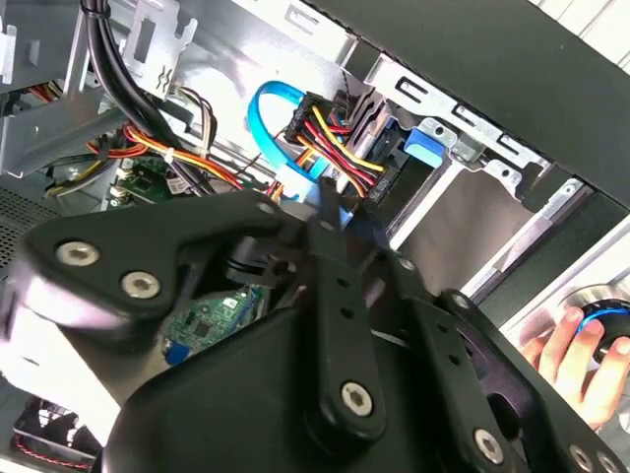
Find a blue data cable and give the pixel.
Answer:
(256, 121)

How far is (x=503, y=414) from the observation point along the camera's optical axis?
9.7cm

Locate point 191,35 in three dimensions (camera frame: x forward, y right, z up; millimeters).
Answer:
(242, -77, 124)

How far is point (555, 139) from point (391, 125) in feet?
0.21

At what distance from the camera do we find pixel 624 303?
0.37 meters

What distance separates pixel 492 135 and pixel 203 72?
0.24 m

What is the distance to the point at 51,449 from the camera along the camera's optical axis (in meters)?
0.31

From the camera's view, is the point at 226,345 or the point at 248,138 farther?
the point at 248,138

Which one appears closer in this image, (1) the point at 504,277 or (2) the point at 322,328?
(2) the point at 322,328

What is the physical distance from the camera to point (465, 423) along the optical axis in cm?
6.8

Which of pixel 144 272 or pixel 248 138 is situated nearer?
pixel 144 272

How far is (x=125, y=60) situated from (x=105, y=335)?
0.795ft

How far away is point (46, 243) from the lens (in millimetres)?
68

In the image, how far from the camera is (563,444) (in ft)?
0.26

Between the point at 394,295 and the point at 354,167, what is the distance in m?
0.08

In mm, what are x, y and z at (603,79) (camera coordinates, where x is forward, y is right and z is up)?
(134, 101, 54)

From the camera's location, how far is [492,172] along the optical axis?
170mm

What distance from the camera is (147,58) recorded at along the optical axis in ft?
0.82
